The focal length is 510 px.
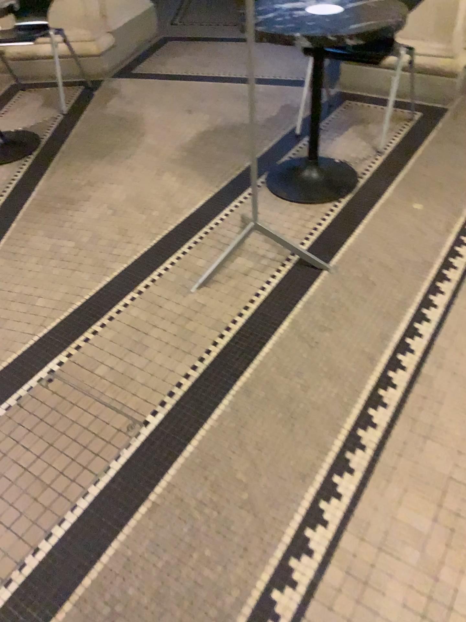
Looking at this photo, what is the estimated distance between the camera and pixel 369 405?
1490 millimetres

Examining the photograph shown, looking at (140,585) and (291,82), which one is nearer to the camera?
(140,585)

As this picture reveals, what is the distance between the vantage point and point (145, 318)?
182cm

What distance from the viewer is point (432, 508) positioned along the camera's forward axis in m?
1.25

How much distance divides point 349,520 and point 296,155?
1918mm

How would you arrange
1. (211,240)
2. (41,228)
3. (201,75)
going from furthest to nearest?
(201,75), (41,228), (211,240)

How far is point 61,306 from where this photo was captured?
6.24 feet

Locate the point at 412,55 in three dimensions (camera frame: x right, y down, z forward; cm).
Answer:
(100, -138, 285)

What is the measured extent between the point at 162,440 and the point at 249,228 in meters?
1.03

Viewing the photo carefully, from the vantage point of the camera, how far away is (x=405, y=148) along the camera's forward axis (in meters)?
2.67

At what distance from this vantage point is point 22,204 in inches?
97.4

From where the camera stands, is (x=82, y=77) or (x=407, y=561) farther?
(x=82, y=77)

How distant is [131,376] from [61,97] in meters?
2.69

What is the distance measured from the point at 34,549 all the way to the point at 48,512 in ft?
0.30

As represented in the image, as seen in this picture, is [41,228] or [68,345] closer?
[68,345]

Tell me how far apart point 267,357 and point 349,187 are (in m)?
1.12

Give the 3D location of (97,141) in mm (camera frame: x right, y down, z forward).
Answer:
(-781, -946, 2973)

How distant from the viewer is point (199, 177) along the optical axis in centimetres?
256

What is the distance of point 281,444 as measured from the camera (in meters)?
1.41

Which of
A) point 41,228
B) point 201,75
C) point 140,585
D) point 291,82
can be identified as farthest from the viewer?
point 201,75

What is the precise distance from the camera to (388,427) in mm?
1432

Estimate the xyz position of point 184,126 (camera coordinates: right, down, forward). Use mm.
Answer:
(-281, -1054, 3041)

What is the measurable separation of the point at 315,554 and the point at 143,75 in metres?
3.53
